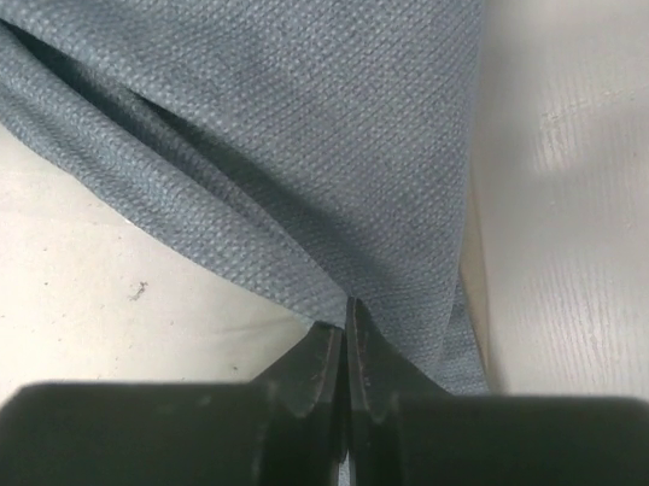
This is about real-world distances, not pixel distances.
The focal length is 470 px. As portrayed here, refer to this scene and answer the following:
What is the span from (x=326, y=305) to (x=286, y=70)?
8.0 centimetres

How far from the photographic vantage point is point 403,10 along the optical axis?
0.154 meters

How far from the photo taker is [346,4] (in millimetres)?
154

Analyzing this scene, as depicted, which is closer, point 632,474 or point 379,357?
point 632,474

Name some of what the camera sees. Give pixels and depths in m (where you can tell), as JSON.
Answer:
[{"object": "pillowcase", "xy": [323, 116], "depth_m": 0.159}, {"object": "pillow", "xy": [106, 297]}]

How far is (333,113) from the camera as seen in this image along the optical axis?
159mm

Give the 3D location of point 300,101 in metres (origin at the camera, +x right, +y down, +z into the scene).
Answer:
(-0.008, -0.047, 0.158)

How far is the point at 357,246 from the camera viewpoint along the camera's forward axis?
0.557 ft

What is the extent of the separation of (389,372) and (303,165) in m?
0.091

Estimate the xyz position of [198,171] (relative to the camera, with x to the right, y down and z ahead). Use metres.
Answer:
(-0.041, -0.023, 0.158)

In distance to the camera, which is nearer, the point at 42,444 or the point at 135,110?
the point at 42,444

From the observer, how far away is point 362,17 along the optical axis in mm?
155

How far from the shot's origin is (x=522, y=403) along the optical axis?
32 millimetres

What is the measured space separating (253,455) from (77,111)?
0.156 meters

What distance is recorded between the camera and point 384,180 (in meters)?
0.165

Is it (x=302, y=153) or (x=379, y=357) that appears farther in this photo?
(x=302, y=153)

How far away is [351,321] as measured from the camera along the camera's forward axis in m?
0.118
